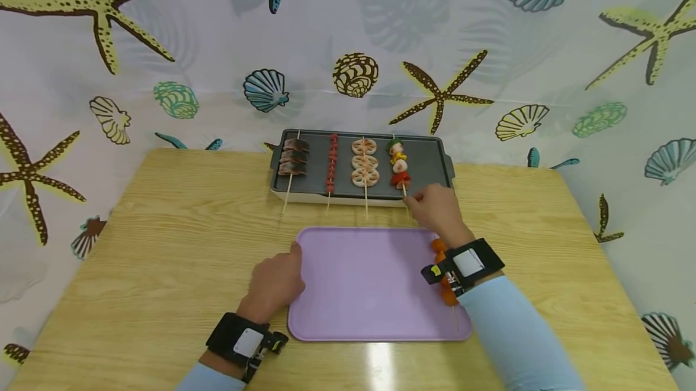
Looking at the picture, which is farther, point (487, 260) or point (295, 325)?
point (295, 325)

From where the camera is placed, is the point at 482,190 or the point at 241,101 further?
the point at 482,190

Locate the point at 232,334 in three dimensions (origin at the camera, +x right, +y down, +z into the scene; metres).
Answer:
(-0.146, 0.196, 0.379)

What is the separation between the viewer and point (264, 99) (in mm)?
578

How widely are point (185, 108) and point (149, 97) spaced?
0.064 m

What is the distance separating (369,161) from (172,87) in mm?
403

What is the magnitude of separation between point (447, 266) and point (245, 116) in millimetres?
507

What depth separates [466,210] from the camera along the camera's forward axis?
0.653 m

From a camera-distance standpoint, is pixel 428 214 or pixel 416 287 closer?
pixel 428 214

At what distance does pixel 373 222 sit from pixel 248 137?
0.359 m

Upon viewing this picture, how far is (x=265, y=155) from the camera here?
709 mm

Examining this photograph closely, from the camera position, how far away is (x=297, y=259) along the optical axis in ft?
1.585

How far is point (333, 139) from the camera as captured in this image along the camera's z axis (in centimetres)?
64.7

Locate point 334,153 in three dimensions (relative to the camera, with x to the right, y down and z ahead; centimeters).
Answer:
(-2.8, -9.7, 61.9)

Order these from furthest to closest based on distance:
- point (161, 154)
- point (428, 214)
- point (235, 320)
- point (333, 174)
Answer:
point (161, 154), point (333, 174), point (428, 214), point (235, 320)

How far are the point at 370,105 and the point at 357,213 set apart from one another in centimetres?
24.7

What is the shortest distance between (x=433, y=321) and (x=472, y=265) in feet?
0.536

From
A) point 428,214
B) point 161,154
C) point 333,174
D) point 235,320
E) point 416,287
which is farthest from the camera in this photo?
point 161,154

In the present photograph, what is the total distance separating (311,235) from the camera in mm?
583

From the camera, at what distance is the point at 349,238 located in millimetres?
590

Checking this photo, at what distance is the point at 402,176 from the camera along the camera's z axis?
1.915ft

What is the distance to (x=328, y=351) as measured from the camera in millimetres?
469

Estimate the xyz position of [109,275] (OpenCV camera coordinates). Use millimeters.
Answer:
(-416, 155, 516)
